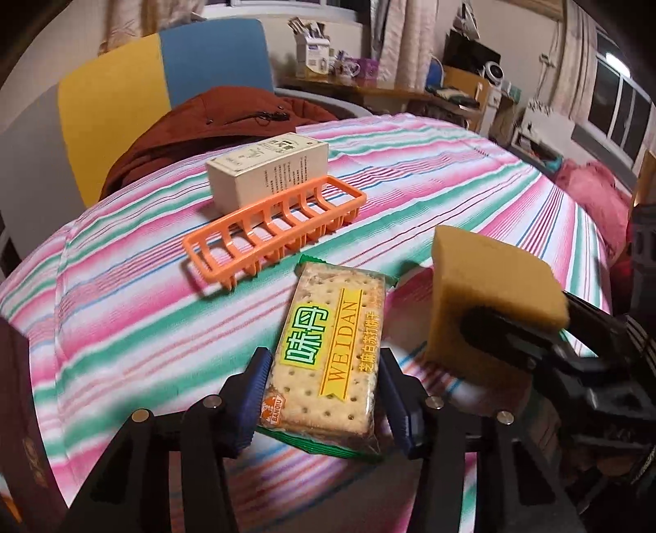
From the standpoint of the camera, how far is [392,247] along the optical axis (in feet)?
0.61

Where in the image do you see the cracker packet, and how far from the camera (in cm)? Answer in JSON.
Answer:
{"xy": [328, 353], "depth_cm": 10.9}

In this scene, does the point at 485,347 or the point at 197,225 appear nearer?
the point at 485,347

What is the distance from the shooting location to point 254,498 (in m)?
0.08

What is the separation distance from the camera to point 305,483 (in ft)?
0.28

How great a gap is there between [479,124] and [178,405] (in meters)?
2.27

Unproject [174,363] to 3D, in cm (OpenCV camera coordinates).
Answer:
(-8.2, 4.2, 11.8)

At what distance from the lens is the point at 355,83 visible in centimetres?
74.2

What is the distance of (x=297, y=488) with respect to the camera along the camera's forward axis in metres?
0.08

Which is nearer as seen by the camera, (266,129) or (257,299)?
(257,299)

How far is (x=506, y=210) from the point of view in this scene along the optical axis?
0.24 m

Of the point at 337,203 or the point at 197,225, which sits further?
the point at 337,203

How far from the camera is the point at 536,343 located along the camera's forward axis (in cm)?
6.9

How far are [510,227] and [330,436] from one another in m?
0.27

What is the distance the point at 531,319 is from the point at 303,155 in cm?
19.3

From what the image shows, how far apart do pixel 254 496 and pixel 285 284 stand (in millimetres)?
123

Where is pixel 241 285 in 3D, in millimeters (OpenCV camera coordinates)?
(-52, 0, 156)

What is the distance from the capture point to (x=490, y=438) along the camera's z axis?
0.184 ft
